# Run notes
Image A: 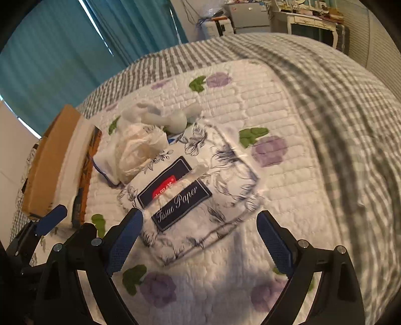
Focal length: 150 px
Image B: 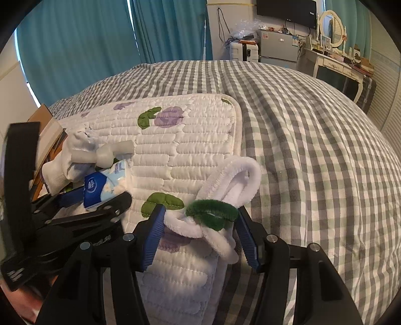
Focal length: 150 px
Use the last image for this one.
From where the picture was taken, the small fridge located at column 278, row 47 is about 39 in away.
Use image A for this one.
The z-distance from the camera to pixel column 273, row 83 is 8 in.
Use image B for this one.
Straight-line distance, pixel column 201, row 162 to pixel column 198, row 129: 2 in.
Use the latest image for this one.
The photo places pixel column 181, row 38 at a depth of 55 in.
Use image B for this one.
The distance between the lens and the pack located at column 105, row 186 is 6 in.
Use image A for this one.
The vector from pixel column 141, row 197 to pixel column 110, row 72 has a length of 76 in.
